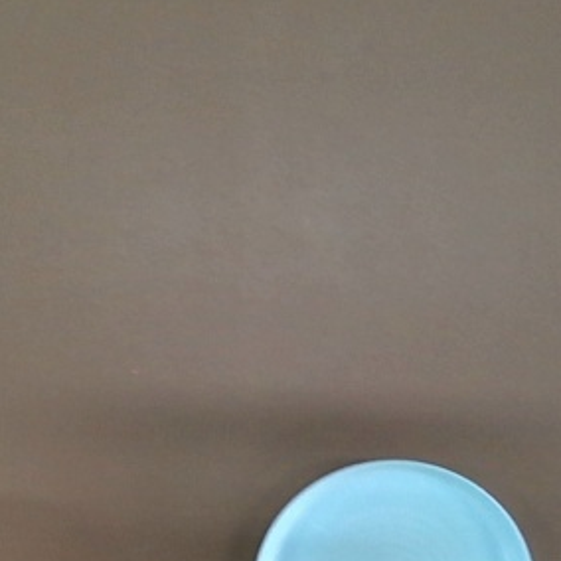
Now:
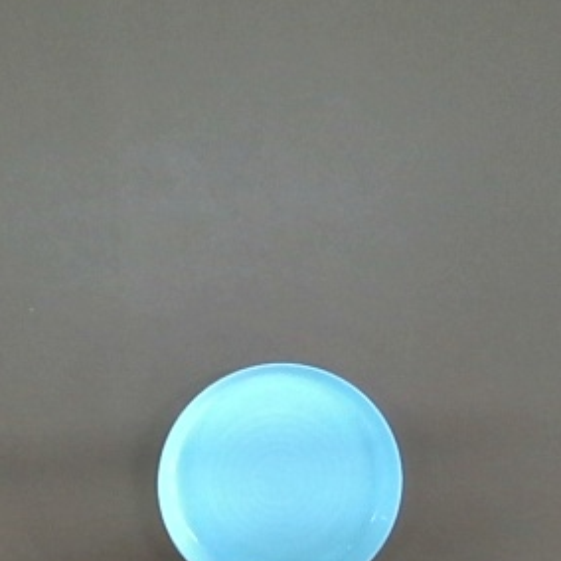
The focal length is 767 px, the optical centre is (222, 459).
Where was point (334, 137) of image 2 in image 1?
[500, 209]
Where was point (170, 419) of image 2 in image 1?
[277, 506]
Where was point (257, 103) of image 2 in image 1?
[415, 164]
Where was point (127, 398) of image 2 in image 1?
[230, 477]
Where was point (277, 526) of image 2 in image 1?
out of view
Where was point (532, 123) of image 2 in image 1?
out of view
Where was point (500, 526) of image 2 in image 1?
out of view
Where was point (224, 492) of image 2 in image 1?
out of view
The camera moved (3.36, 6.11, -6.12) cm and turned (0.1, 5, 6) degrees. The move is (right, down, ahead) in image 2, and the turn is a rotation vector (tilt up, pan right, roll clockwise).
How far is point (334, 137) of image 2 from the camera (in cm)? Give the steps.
In image 1: (500, 209)
Lens distortion: small
Corrected for the turn = (500, 209) rotated by (-0.1, -5, -6) degrees = (400, 193)
Disparity in x = 400 - 334 = 66 px
Pixels from centre = 400 - 222 = 178 px
Depth = (focal length * move right - pixels from centre * move ahead) / disparity = (767 * 3.36 - 178 * (-6.12)) / 66 = (2577.12 - (-1089.36)) / 66 = 3666.48 / 66 = 55.6 cm
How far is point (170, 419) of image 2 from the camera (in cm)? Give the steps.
In image 1: (277, 506)
Lens distortion: small
Corrected for the turn = (277, 506) rotated by (-0.1, -5, -6) degrees = (215, 505)
Disparity in y = 505 - 419 = 86 px
Pixels from centre = 505 - 459 = 46 px
Depth = (focal length * move down - pixels from centre * move ahead) / disparity = (767 * 6.11 - 46 * (-6.12)) / 86 = (4686.37 - (-281.52)) / 86 = 4967.89 / 86 = 57.8 cm
